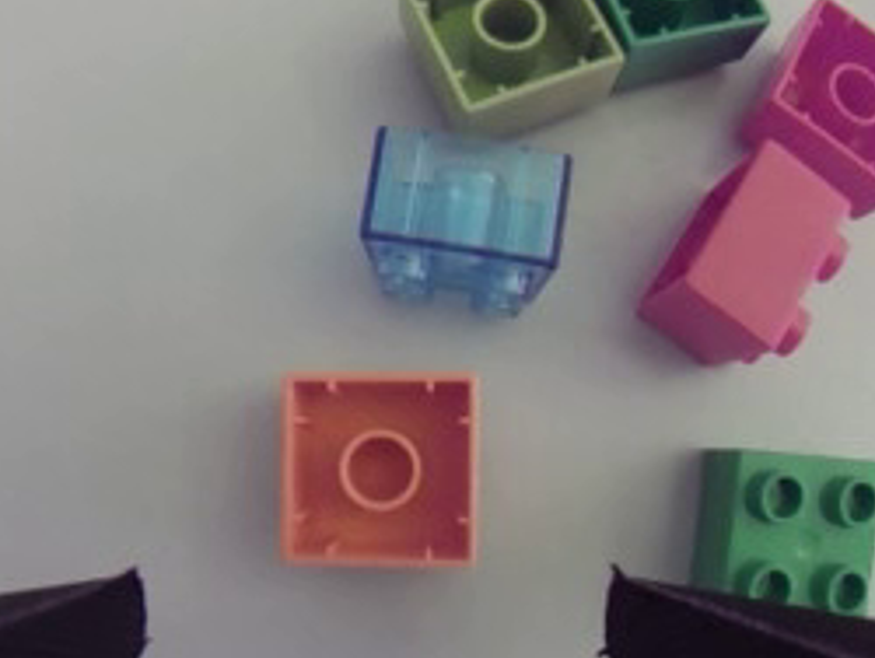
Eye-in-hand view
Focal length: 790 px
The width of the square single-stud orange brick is 3.1 centimeters.
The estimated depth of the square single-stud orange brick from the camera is 13.0 centimeters.
